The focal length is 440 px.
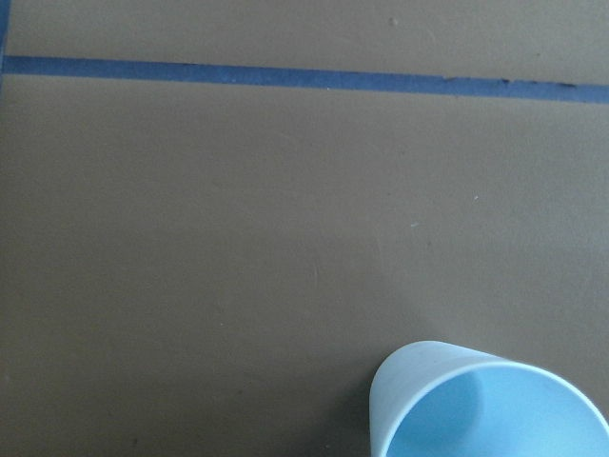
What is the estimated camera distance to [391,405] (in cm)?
16.4

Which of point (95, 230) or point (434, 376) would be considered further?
point (95, 230)

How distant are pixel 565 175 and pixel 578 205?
0.02 m

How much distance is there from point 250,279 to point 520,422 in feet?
0.46

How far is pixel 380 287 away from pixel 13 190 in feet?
0.63

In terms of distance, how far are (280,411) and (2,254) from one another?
0.529 ft

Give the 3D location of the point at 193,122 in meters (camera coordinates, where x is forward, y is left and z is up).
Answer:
(0.227, 0.057, 0.056)

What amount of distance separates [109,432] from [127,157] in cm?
13.7

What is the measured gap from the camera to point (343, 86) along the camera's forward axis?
0.747 ft

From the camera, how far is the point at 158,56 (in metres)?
0.23

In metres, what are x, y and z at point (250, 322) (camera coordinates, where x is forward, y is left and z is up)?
(0.221, 0.027, -0.045)

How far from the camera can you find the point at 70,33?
231 mm

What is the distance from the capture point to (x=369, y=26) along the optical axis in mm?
229

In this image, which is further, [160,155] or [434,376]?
[160,155]

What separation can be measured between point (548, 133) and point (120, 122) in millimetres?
219

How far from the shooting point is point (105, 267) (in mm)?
223

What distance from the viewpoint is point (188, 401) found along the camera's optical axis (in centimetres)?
21.8

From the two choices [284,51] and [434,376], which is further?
[284,51]

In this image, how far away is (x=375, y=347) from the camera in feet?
0.72

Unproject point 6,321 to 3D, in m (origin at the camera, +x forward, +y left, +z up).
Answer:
(0.222, 0.150, -0.045)

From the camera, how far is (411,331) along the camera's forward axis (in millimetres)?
219
